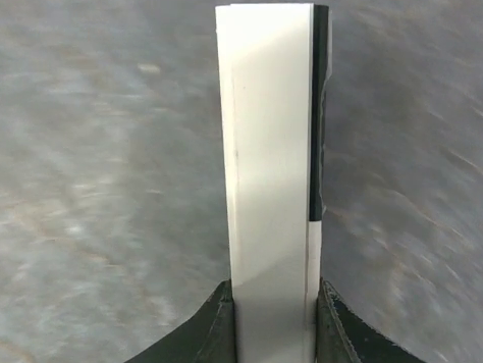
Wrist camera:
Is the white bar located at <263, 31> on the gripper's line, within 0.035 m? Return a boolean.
false

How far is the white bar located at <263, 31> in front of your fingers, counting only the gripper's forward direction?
Still 1.6 cm.

